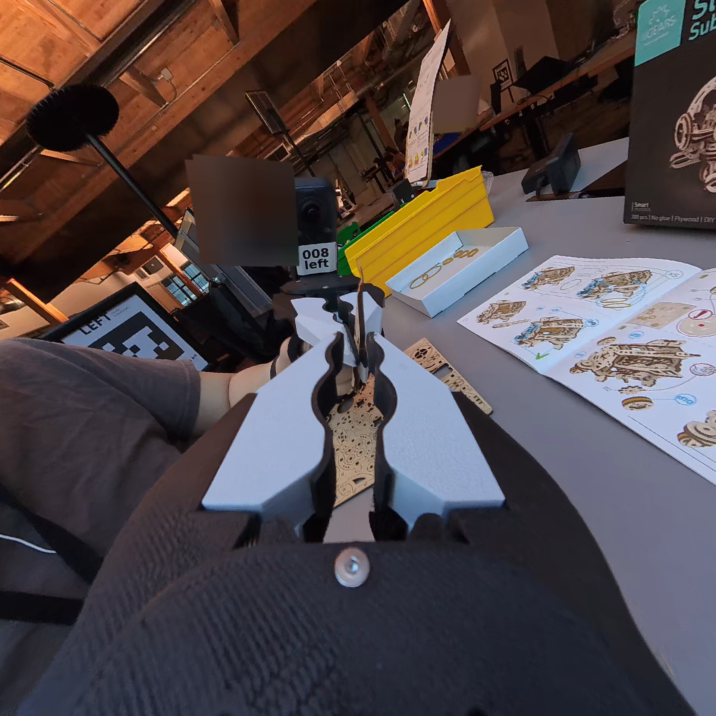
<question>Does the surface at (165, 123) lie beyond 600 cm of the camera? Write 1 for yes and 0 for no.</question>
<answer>0</answer>
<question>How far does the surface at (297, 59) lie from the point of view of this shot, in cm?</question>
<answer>411.0</answer>
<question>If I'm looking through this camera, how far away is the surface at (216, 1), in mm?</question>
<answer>3110</answer>
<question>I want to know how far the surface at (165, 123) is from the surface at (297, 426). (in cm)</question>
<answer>573.0</answer>
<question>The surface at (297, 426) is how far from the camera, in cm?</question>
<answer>8.2</answer>
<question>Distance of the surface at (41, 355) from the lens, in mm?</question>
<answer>328</answer>
